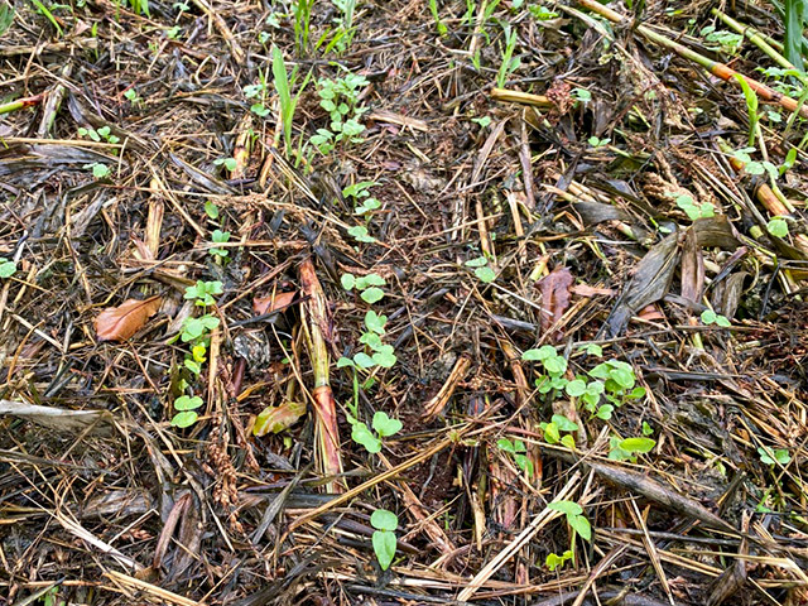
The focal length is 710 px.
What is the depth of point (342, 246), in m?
0.648
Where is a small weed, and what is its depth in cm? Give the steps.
Position in the image: (340, 112)
Edge pixels: (328, 153), (349, 73)
Span in pixels = sqrt((349 - 328)^2 + (153 - 73)^2) = 83 px
Actual span ≈ 8.9 cm
Depth = focal length * actual span / span in pixels = 710 * 8.9 / 83 = 76.1 cm
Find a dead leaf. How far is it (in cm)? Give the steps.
Position in the image: (645, 283)
Edge pixels: (609, 335), (677, 234)
Span in pixels = sqrt((677 - 609)^2 + (335 - 234)^2) = 122 px
Actual span ≈ 10.4 cm
Depth = focal length * actual span / span in pixels = 710 * 10.4 / 122 = 60.5 cm
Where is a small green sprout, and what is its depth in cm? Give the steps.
Position in the image: (384, 535)
Edge pixels: (383, 509), (385, 570)
Span in pixels = sqrt((385 - 383)^2 + (570 - 509)^2) = 61 px
Actual span ≈ 4.1 cm
Depth = focal length * actual span / span in pixels = 710 * 4.1 / 61 = 47.7 cm
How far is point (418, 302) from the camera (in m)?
0.616
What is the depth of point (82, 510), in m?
0.496
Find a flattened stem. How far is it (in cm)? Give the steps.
Position in the image: (321, 375)
Edge pixels: (308, 259), (333, 491)
Span in pixels = sqrt((333 - 308)^2 + (491 - 259)^2) = 233 px
Actual span ≈ 18.5 cm
Depth = focal length * actual span / span in pixels = 710 * 18.5 / 233 = 56.4 cm
